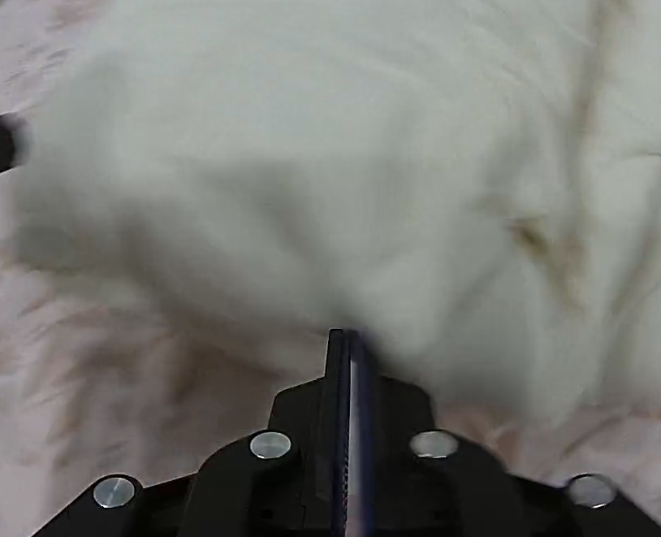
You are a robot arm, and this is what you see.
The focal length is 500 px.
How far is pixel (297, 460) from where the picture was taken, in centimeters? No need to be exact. 8 centimeters.
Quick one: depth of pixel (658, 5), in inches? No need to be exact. 5 inches.
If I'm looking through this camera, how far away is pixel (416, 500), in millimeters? 72 millimeters.
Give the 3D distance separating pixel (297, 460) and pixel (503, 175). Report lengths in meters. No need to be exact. 0.08 meters.
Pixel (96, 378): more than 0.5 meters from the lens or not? No.
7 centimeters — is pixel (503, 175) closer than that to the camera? No.
